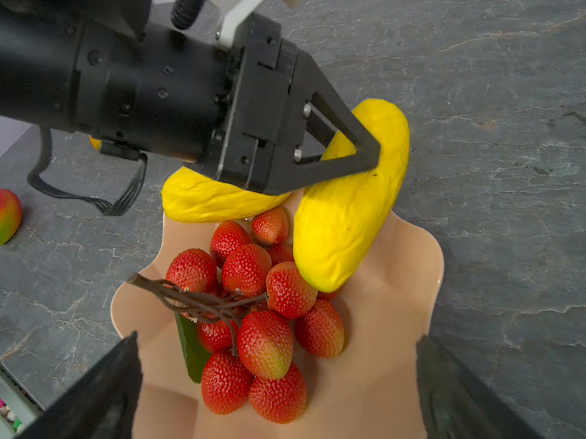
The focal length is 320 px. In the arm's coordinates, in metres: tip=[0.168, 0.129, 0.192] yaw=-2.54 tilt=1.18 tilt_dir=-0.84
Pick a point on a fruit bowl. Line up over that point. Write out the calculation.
Fruit bowl: pixel (397, 372)
Going straight down, the gripper lands at: (344, 406)
Gap right in the image ≈ 0.038 m
Gap up in the image ≈ 0.014 m
Image right, in the arm's axes = (cos(yaw), sin(yaw)) = (cos(-2.54), sin(-2.54)) = (-0.824, -0.566)
Image up, in the arm's axes = (-sin(yaw), cos(yaw)) = (0.566, -0.824)
Move = gap right * image right + gap up * image up = 0.038 * (-0.824, -0.566) + 0.014 * (0.566, -0.824) = (-0.023, -0.033) m
Goal = tip + move = (0.168, 0.129) + (-0.023, -0.033) = (0.145, 0.096) m
Length of the move = sqrt((-0.023)^2 + (-0.033)^2) = 0.040 m
Lined up already (within 0.02 m)? 0.040 >= 0.02, so no
